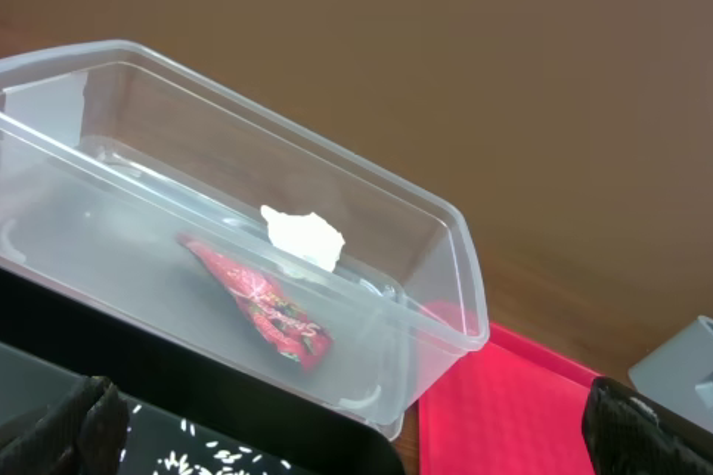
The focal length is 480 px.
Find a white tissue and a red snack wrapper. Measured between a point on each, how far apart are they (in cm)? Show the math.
White tissue: at (303, 236), depth ≈ 37.7 cm
Red snack wrapper: at (297, 335), depth ≈ 28.2 cm
Difference in the image plane ≈ 5.8 cm
Depth difference = 37.7 − 28.2 = 9.5 cm
Total distance = √(difference in the image plane² + depth difference²) = √(5.8² + 9.5²) = 11.1 cm
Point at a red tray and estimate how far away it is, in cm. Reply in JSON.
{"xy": [504, 406], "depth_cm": 39.5}
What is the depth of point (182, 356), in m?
0.247
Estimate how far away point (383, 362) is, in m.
0.283
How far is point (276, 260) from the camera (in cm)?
24.4
